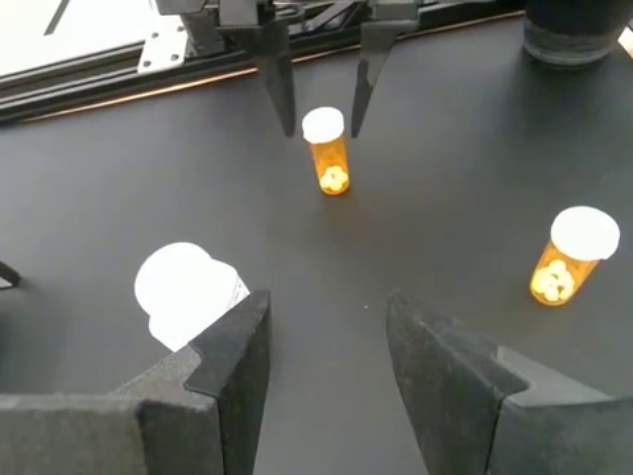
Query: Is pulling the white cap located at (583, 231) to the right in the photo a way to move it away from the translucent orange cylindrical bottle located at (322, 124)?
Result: yes
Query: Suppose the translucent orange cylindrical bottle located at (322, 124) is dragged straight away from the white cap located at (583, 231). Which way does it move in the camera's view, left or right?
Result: left
